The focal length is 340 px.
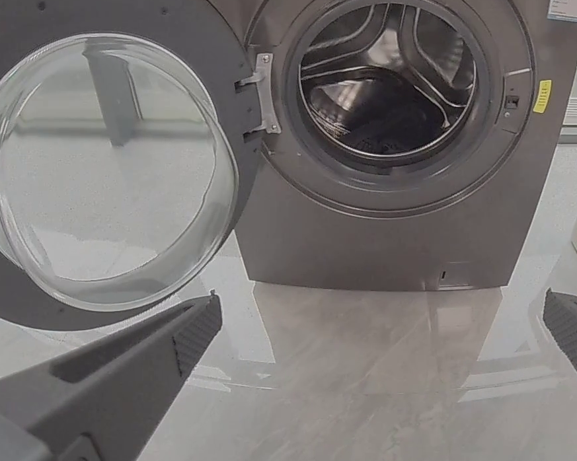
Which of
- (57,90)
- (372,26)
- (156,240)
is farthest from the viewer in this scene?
(372,26)

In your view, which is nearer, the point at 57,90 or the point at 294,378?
the point at 57,90

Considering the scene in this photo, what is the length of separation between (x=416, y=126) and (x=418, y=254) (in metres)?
0.306

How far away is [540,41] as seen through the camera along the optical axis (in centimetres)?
34.0

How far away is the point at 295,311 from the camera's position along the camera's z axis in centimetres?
78.0

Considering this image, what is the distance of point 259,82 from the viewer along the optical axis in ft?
1.629

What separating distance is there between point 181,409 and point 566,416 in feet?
2.259

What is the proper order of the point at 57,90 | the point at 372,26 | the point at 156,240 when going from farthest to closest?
1. the point at 372,26
2. the point at 156,240
3. the point at 57,90

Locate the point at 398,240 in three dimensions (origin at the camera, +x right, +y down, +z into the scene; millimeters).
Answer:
(208, 25, 647)

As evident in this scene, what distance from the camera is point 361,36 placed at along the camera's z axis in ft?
2.131

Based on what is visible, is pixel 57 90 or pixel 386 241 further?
pixel 386 241

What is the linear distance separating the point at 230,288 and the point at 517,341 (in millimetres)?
636

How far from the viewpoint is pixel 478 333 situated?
0.658 metres

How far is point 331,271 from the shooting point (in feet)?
2.452

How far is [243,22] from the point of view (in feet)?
1.422

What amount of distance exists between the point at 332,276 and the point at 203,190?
1.292ft

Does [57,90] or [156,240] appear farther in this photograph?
[156,240]

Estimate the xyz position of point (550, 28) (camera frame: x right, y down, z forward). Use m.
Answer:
(0.354, -0.262, 0.322)

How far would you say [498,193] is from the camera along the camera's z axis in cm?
52.8

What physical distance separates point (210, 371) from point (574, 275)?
85.3cm

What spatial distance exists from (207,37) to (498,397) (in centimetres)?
74.9

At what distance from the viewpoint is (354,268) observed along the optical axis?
726 millimetres

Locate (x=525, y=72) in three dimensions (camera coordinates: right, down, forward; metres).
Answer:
(0.339, -0.215, 0.379)
